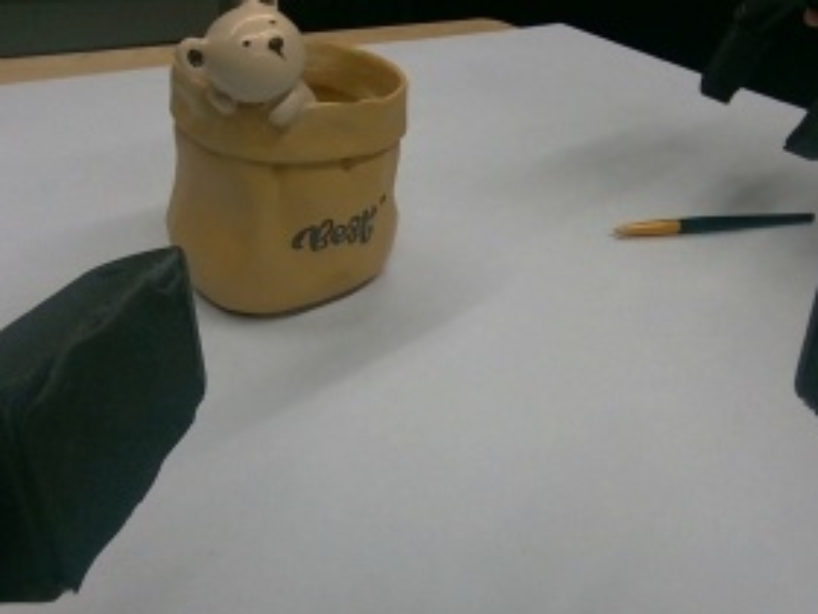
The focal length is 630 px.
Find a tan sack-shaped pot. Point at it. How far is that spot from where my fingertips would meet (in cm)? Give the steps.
Where the fingertips would meet: pixel (513, 334), depth ≈ 11.2 cm
Tan sack-shaped pot: pixel (281, 209), depth ≈ 20.3 cm
Forward = object depth - fingertip depth = 20.3 - 11.2 = 9.1 cm
Right of the fingertips ≈ -6.5 cm
Down from the fingertips ≈ -3.5 cm
Distance = √(forward² + right² + down²) = √(9.1² + (-6.5)² + (-3.5)²) = 11.7 cm
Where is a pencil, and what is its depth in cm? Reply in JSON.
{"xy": [702, 223], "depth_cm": 33.7}
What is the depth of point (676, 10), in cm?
103.3
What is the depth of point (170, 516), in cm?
16.0
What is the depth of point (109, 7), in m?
1.513
